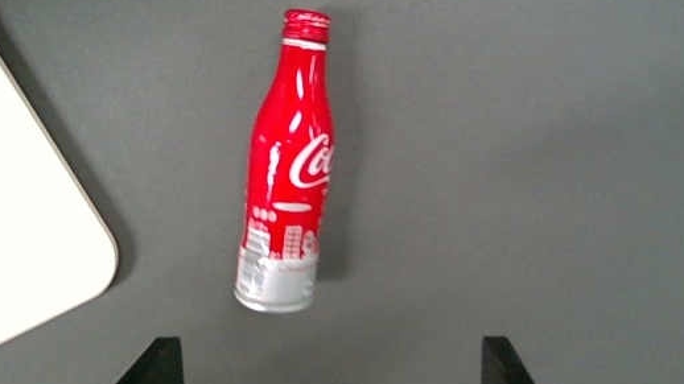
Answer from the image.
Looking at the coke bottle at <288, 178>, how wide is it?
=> 4.9 centimeters.
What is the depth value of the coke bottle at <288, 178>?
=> 30.1 centimeters.
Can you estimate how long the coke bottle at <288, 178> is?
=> 18.5 centimeters.
